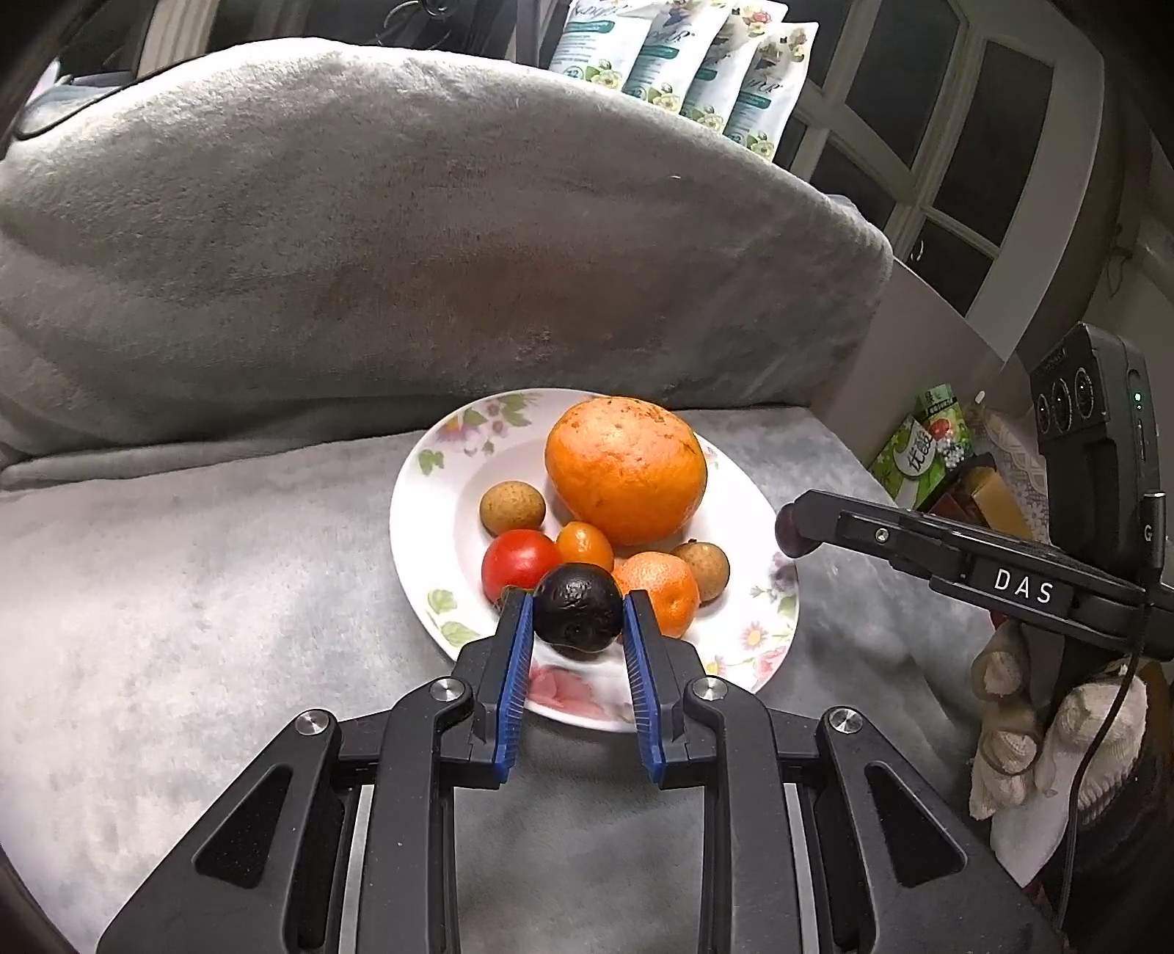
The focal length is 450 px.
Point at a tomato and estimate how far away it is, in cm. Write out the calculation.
Location: (519, 558)
Edge pixels: (483, 591), (545, 535)
Size in pixels = sqrt((545 - 483)**2 + (591 - 535)**2) = 84 px
Physical size ~ 3.1 cm
Distance = focal length * physical size / size in pixels = 450 * 3.1 / 84 = 16.6 cm
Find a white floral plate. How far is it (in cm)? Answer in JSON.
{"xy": [495, 439], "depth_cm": 21.7}
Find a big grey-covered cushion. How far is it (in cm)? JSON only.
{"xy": [312, 240], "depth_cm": 13.3}
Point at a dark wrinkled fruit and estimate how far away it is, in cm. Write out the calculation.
Location: (577, 597)
Edge pixels: (578, 563), (578, 653)
Size in pixels = 653 - 563 = 90 px
Physical size ~ 2.6 cm
Distance = focal length * physical size / size in pixels = 450 * 2.6 / 90 = 13.0 cm
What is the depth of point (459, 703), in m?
0.08
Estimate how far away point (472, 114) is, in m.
0.13
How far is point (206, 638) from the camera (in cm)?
12.3
